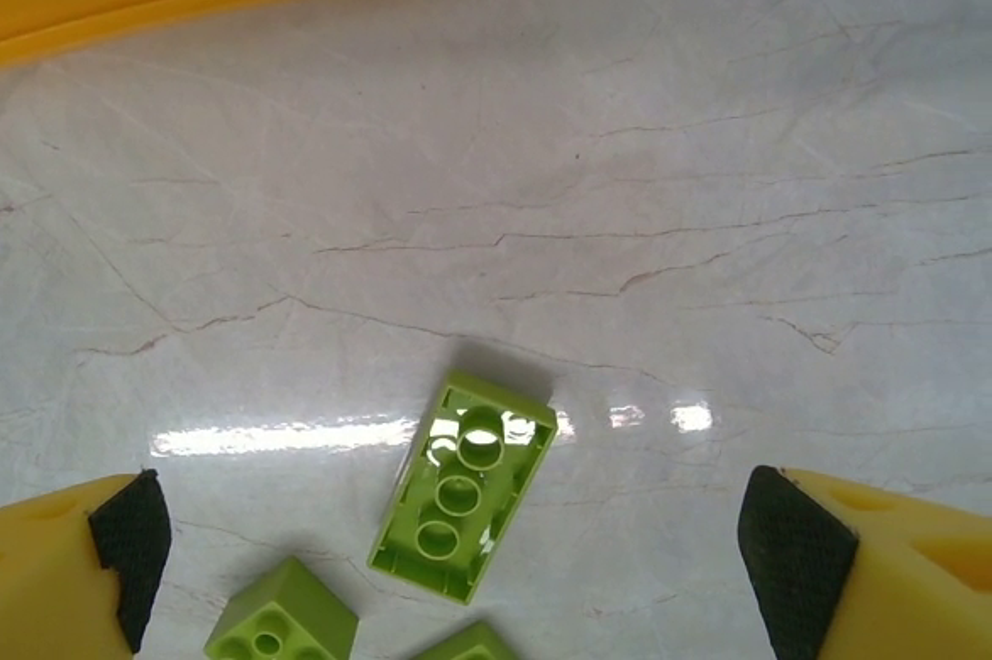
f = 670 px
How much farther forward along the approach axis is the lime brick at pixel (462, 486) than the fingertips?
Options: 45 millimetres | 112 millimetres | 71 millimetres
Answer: 71 millimetres
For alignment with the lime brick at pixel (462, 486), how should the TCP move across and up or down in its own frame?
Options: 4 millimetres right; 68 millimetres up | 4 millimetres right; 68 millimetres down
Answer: 4 millimetres right; 68 millimetres down
